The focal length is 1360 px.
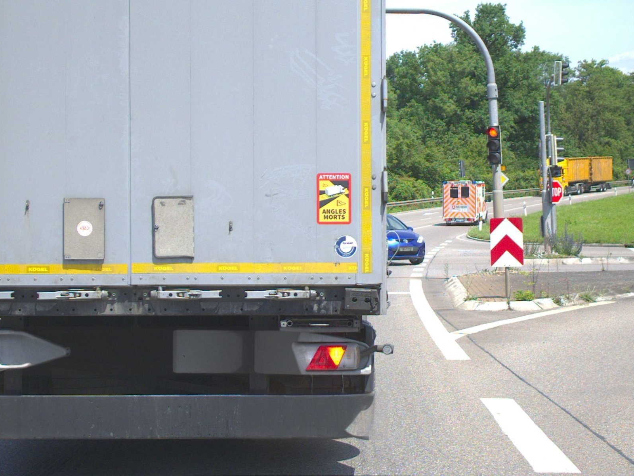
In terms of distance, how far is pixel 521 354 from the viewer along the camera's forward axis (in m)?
14.6

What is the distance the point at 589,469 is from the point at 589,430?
142 cm

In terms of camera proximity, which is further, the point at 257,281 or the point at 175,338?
the point at 175,338

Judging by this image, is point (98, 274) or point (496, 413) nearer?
point (98, 274)

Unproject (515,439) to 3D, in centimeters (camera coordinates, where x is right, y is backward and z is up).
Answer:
(131, -901, -132)

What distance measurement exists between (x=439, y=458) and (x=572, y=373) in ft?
15.2

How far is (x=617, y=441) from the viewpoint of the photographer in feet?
29.6

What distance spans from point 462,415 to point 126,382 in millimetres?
3648

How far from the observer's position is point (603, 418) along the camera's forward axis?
10.1 metres

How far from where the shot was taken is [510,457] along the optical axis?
833 cm

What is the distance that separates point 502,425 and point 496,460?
4.28ft

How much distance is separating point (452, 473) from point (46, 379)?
2355 mm

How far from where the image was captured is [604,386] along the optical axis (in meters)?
11.9

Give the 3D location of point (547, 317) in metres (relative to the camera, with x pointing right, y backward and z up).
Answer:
(3.26, -19.22, -1.11)

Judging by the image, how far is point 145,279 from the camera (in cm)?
666

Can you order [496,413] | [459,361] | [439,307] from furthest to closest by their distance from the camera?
[439,307] → [459,361] → [496,413]

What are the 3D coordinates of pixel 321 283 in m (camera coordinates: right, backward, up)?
(0.02, -6.69, -0.22)

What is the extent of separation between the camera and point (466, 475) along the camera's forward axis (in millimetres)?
7841

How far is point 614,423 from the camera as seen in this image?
9.84 metres

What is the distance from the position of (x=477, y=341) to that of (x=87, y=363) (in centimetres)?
969

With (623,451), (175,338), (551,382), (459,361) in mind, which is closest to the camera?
(623,451)

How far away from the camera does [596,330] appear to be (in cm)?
1729

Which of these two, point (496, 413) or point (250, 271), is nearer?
point (250, 271)
